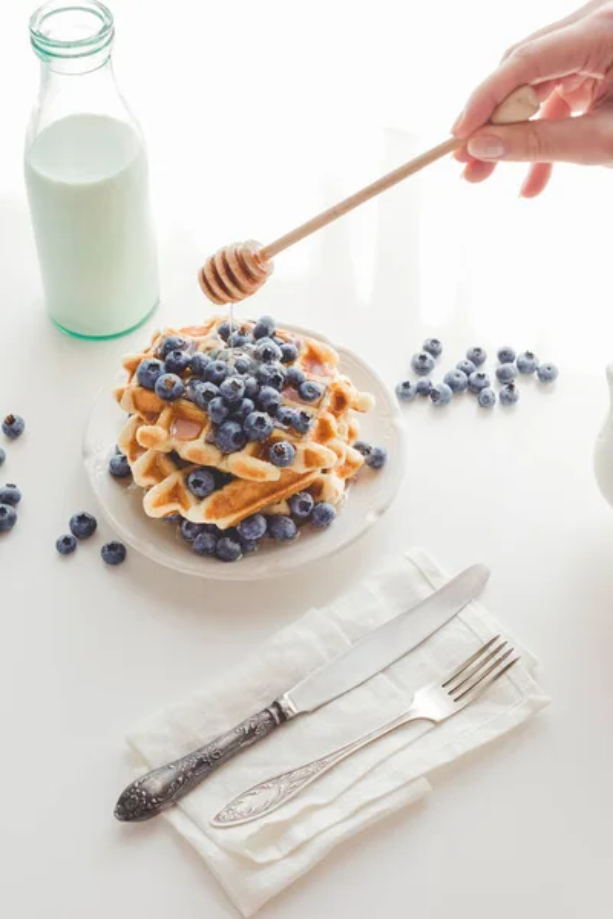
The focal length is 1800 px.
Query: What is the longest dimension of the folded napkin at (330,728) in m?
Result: 0.192
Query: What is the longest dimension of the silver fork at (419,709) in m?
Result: 0.177
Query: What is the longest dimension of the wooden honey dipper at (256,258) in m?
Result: 0.204
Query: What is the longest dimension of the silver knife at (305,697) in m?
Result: 0.225
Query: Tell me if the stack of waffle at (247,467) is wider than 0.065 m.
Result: Yes.
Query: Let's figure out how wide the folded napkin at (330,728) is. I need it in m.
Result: 0.106
